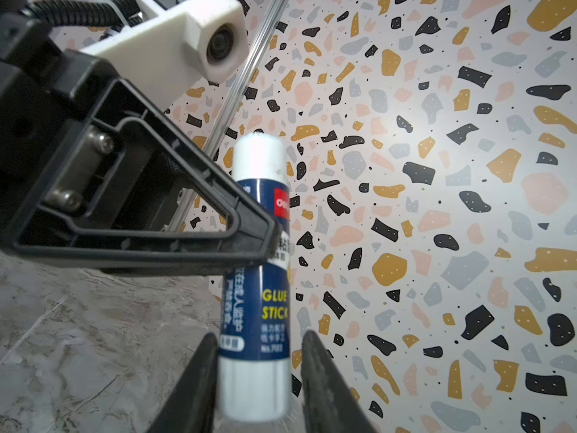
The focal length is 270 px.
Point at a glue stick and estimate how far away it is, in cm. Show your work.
Position in the image: (257, 311)
Endpoints: (224, 277), (287, 277)
Span in pixels = 287 - 224 = 63 px
Actual span ~ 2.2 cm
Depth = focal length * actual span / span in pixels = 270 * 2.2 / 63 = 9.4 cm
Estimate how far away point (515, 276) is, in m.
0.43
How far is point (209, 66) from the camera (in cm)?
14.2
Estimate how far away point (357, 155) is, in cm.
60.7
